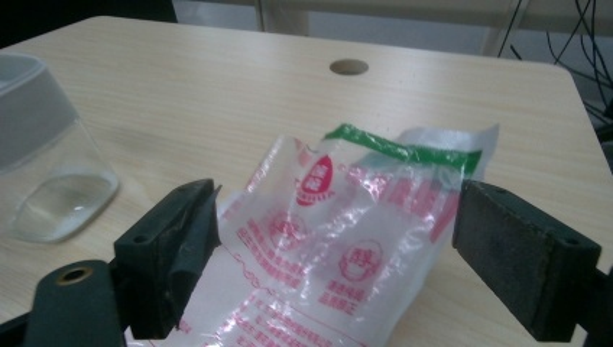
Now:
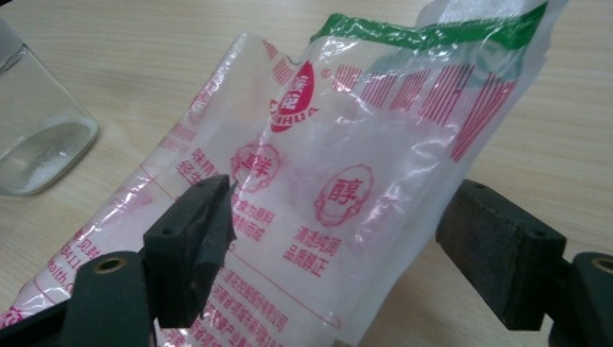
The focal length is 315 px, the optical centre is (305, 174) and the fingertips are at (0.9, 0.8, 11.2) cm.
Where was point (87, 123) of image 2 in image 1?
[108, 177]
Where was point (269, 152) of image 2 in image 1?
[297, 221]
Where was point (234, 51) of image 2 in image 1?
[276, 147]
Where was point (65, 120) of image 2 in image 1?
[81, 172]
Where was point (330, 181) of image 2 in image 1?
[349, 249]
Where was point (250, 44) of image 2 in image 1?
[286, 142]
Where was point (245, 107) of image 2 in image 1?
[278, 185]
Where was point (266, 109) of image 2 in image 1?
[292, 185]
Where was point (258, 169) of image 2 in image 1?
[288, 233]
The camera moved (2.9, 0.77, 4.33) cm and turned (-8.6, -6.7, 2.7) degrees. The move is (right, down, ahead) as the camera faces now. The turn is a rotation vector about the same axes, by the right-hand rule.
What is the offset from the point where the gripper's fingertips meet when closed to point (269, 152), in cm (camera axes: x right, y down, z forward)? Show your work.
Match in image 1: (297, 221)
Lens distortion: small
With the camera's turn undone = (297, 221) rotated by (8.6, 6.7, -2.7) degrees = (335, 173)
Disparity in x = 335 - 269 = 66 px
Pixels from centre = 335 - 305 = 30 px
Depth = (focal length · move right - pixels from centre · move ahead) / disparity = (315 · 2.9 - 30 · 4.33) / 66 = (913.5 - 129.9) / 66 = 783.6 / 66 = 11.9 cm
Right of the camera = (x - centre x) · depth / focal length = (269 - 305) · 11.9 / 315 = -1.4 cm
Down from the camera = (y - centre y) · depth / focal length = (152 - 174) · 11.9 / 315 = -0.8 cm
Offset = (right, down, depth) - fingertips = (-1.4, -0.8, 11.9) - (0.9, 0.8, 11.2) = (-2.3, -1.6, 0.7) cm
If I closed now, would that point be between the fingertips? maybe
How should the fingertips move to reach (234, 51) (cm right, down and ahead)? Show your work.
Match in image 1: (276, 147)
Lens distortion: small
With the camera's turn undone = (276, 147) rotated by (8.6, 6.7, -2.7) degrees = (310, 99)
Disparity in x = 310 - 234 = 76 px
Pixels from centre = 310 - 305 = 5 px
Depth = (focal length · move right - pixels from centre · move ahead) / disparity = (315 · 2.9 - 5 · 4.33) / 76 = (913.5 - 21.65) / 76 = 891.85 / 76 = 11.7 cm
Right of the camera = (x - centre x) · depth / focal length = (234 - 305) · 11.7 / 315 = -2.6 cm
Down from the camera = (y - centre y) · depth / focal length = (51 - 174) · 11.7 / 315 = -4.6 cm
Offset = (right, down, depth) - fingertips = (-2.6, -4.6, 11.7) - (0.9, 0.8, 11.2) = (-3.5, -5.4, 0.5) cm
If I closed now, would that point be between the fingertips? no
